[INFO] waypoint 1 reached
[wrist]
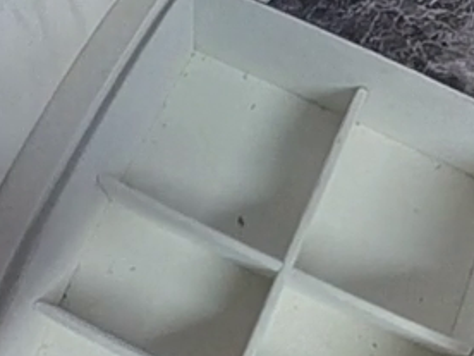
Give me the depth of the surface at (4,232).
Its depth is about 19.4 cm.
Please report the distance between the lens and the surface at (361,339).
Somewhere near 24.1 cm.
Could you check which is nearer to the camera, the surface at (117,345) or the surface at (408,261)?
The surface at (117,345) is in front.
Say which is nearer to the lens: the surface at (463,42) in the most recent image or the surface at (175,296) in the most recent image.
The nearer one is the surface at (175,296) in the most recent image.
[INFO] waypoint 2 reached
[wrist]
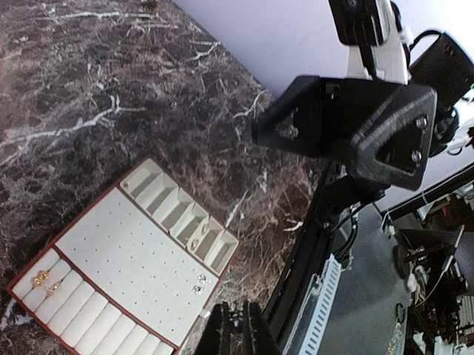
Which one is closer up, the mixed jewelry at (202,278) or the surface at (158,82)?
The mixed jewelry at (202,278) sits closer.
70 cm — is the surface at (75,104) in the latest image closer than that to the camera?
yep
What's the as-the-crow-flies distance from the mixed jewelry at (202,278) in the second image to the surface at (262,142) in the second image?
Around 17.4 cm.
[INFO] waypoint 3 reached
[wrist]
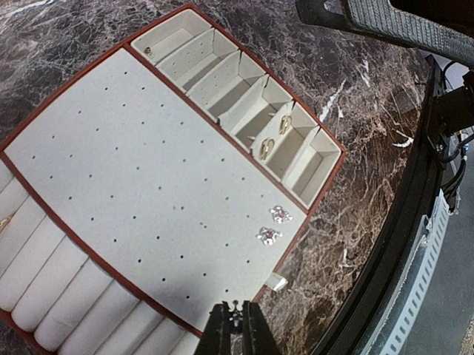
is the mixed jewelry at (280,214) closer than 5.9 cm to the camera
nope
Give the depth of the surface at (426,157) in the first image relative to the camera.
Somewhere near 26.8 cm.
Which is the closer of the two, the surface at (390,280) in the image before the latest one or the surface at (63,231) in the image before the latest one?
Closer: the surface at (63,231) in the image before the latest one
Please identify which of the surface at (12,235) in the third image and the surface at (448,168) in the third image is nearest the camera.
Should be the surface at (12,235) in the third image.
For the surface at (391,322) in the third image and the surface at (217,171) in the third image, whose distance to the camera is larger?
The surface at (391,322) in the third image is deeper.
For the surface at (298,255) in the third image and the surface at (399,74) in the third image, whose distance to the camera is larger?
Farther: the surface at (399,74) in the third image
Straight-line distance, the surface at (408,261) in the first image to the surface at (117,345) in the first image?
About 13.0 cm.
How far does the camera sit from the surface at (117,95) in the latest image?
Around 11.9 cm.
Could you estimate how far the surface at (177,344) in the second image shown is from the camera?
It's about 20.0 cm away.
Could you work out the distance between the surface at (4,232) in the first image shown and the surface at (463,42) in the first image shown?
That's roughly 24.3 cm.
